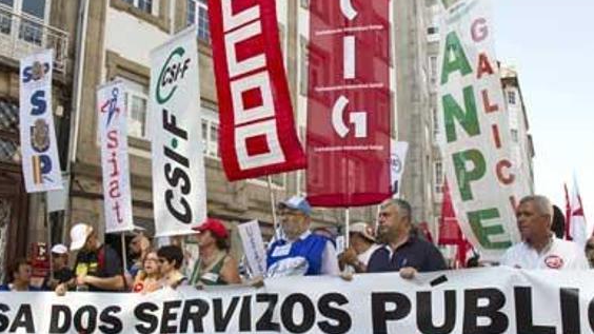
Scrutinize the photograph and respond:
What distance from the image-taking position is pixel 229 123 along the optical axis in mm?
6769

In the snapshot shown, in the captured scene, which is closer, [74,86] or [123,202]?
[123,202]

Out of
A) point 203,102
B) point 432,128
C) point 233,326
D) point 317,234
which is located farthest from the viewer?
point 432,128

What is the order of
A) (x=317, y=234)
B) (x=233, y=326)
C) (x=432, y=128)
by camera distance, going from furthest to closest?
1. (x=432, y=128)
2. (x=317, y=234)
3. (x=233, y=326)

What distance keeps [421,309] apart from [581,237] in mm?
9537

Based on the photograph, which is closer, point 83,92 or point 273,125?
point 273,125

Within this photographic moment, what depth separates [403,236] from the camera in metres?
4.57

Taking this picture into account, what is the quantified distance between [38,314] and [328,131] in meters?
3.19

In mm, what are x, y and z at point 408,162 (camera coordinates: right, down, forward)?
(4958, -182, 29797)

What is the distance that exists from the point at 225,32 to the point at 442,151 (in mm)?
2526

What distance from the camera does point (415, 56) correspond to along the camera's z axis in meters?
31.2

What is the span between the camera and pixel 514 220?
6188 mm

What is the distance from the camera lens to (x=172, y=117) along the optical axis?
7.28 metres

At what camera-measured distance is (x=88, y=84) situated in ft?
47.5

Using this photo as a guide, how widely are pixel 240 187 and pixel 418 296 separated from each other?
14.5 metres

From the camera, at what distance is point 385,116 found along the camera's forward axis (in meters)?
6.82

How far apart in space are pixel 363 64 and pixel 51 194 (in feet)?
28.2

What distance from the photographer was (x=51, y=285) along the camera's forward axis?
8212 mm

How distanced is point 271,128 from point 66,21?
9712 millimetres

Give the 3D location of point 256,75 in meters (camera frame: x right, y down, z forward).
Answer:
(-0.40, -0.90, 6.62)

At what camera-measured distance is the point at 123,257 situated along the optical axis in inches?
309

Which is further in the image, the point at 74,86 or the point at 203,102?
the point at 203,102

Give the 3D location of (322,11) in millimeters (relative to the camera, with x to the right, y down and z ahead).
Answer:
(277, -1660, 7220)
